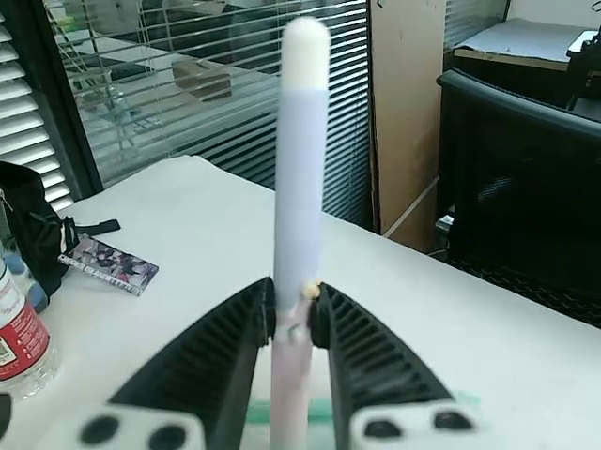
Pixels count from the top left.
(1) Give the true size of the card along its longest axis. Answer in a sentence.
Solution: End to end, the card spans about 0.094 meters.
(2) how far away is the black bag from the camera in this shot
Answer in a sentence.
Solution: Along the camera's viewing axis, the black bag is 0.423 meters out.
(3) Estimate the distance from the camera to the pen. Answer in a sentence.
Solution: Along the camera's viewing axis, the pen is 0.117 meters out.
